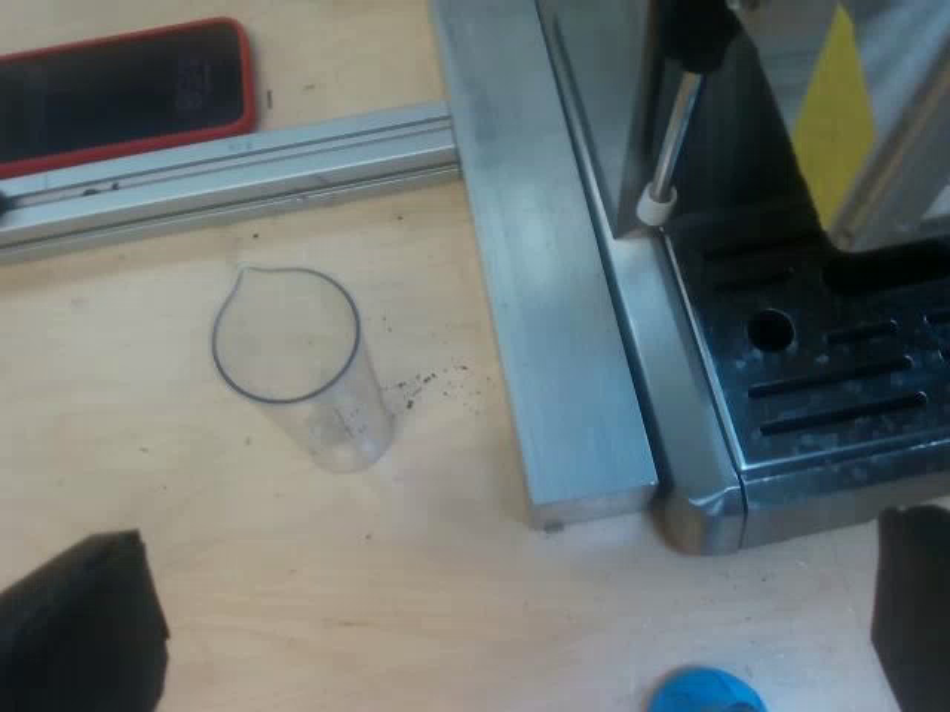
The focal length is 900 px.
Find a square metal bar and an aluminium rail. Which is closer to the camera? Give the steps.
Square metal bar: pixel (557, 327), depth ~ 37.7 cm
Aluminium rail: pixel (223, 171), depth ~ 44.6 cm
Compare the depths: 37.7 < 44.6
Closer: square metal bar
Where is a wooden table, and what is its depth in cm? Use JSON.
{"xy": [178, 505], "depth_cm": 41.1}
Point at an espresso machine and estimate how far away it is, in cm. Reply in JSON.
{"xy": [698, 490], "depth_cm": 34.7}
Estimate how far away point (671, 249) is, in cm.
38.0
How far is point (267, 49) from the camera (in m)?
0.505
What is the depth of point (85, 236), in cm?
45.6
